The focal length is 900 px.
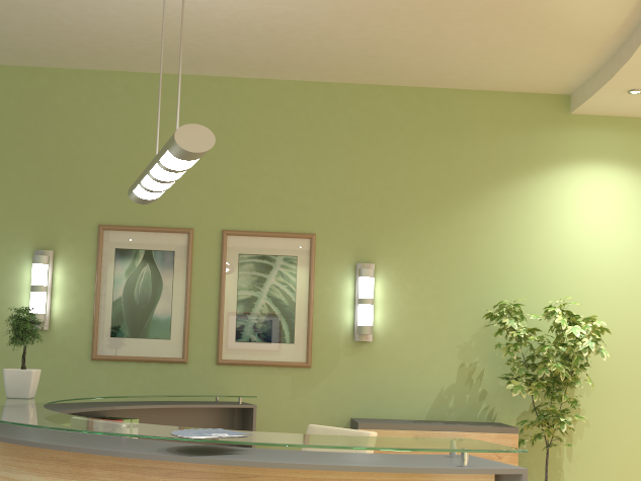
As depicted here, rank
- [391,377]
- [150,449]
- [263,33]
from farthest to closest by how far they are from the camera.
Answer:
[391,377], [263,33], [150,449]

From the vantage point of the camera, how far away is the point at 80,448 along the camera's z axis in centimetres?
303

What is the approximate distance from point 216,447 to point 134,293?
3524 millimetres

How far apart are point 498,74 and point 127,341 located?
10.9ft

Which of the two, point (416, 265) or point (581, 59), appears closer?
point (581, 59)

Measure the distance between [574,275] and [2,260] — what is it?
427 cm

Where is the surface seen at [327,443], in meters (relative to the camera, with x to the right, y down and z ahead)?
(0.02, 0.66, 2.90)

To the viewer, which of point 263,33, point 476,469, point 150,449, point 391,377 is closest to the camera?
point 476,469

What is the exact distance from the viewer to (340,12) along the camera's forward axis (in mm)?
5516

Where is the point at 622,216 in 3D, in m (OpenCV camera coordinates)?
(2.31, -0.18, 6.95)

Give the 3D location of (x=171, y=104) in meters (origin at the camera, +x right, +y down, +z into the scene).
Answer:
(-1.12, -1.02, 6.77)

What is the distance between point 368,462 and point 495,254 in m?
4.13

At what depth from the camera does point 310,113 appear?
685 cm

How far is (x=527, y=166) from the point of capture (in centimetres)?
694

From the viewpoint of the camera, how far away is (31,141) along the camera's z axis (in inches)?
262

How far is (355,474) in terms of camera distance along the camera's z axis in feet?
9.41

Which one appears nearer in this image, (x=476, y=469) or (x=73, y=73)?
(x=476, y=469)

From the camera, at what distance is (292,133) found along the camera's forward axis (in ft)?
22.4

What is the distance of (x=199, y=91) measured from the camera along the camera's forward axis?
6.81 m

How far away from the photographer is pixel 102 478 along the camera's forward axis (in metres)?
3.06

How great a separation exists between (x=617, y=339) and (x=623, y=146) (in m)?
1.49

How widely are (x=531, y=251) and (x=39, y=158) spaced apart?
12.3 ft
